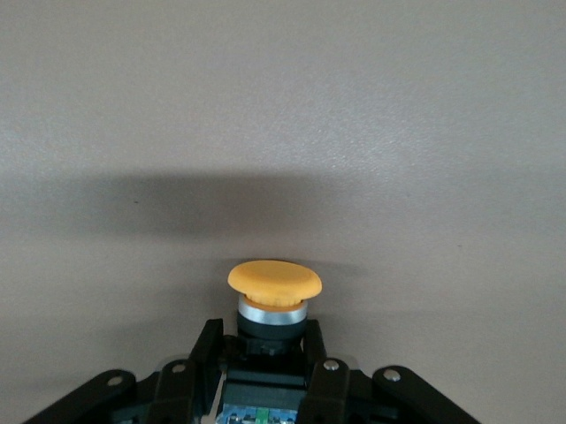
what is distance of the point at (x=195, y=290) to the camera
It's about 15 centimeters away.
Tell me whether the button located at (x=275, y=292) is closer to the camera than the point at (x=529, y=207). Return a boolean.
true
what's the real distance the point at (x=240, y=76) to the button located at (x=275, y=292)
It comes to 9 centimeters.
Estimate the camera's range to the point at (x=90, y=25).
Somewhere near 14 centimeters.
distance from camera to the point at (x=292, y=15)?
Its depth is about 14 centimeters.
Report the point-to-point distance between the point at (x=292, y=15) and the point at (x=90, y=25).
That's roughly 8 centimeters.
